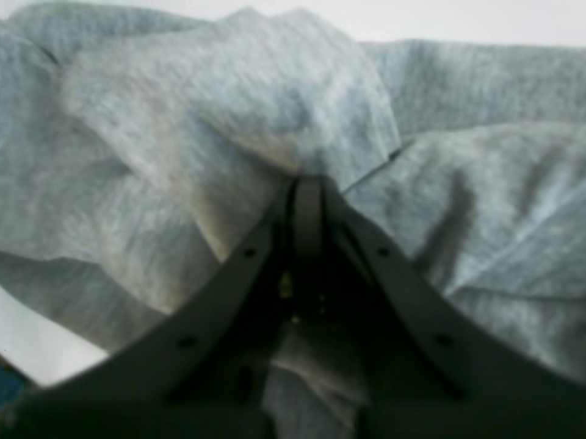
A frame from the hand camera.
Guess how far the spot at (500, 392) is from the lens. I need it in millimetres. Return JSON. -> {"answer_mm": 46}
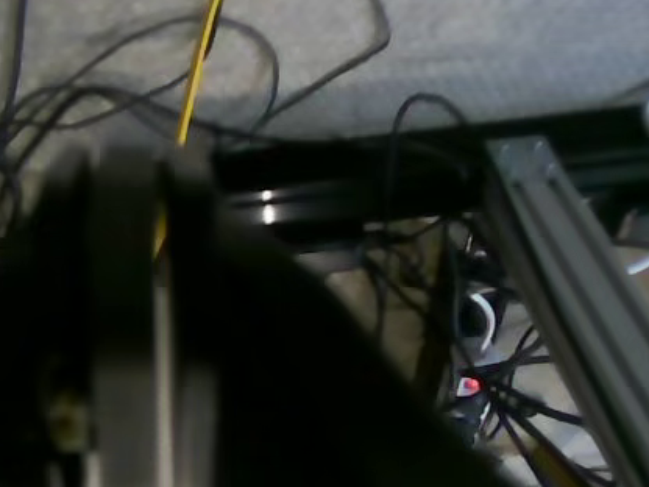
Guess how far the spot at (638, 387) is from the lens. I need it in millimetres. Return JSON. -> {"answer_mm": 611}
